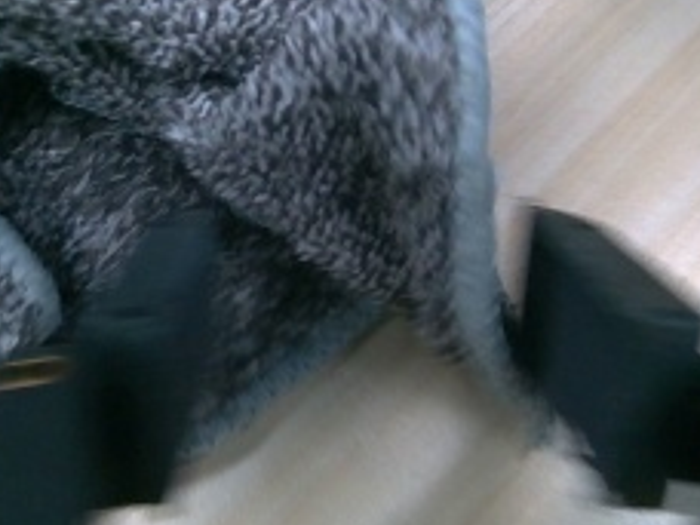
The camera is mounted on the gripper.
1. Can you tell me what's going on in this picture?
Two dark gripper fingers are positioned around a fuzzy grey cloth with a trimmed edge, lying on a pale wood-grain surface.
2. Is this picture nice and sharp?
No, it is rather blurry, especially around the dark gripper fingers.
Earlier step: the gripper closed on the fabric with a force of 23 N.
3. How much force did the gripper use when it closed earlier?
It closed with a force of 23 N.
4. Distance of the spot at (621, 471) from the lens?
0.074 m
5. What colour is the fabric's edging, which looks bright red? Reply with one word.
Grey-blue
